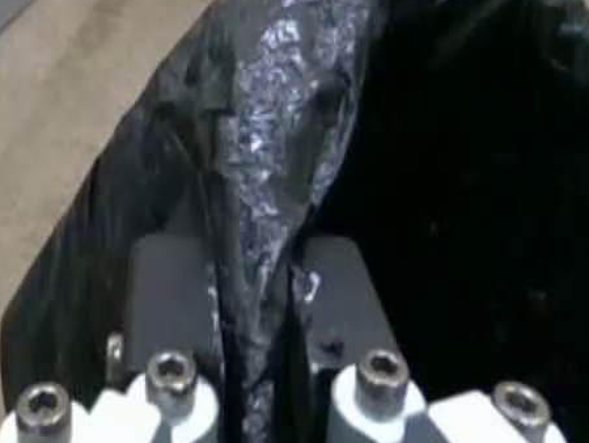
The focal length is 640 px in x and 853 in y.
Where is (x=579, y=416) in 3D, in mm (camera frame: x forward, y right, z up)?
(266, 106, -56)

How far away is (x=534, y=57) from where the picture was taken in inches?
8.96

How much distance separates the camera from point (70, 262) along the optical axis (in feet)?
0.52

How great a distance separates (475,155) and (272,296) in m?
0.16

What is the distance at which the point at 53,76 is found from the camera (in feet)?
2.56

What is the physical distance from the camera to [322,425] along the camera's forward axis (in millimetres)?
96

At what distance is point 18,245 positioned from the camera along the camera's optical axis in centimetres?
59.9

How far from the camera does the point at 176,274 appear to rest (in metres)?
0.11

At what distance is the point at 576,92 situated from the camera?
233 mm

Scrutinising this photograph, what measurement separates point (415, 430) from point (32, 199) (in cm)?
63.0

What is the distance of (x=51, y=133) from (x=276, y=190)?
0.67 metres

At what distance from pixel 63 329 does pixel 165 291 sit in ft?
0.21

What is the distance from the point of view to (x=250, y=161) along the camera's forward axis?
115 mm

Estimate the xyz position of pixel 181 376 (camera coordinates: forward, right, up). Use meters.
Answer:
(0.089, -0.016, -0.016)

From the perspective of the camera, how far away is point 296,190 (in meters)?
0.12

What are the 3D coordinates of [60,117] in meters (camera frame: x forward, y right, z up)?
(0.734, -0.279, 0.094)

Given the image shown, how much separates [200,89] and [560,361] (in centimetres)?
19.3
